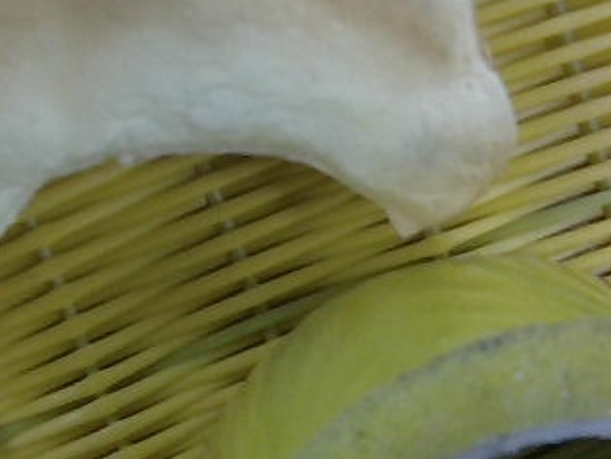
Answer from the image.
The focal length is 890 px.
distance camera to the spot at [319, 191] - 16.3 cm.
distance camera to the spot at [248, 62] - 12.4 cm.
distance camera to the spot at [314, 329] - 15.8 cm.
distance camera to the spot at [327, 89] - 12.8 cm.
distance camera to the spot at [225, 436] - 15.7 cm.
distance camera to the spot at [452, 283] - 15.2 cm.
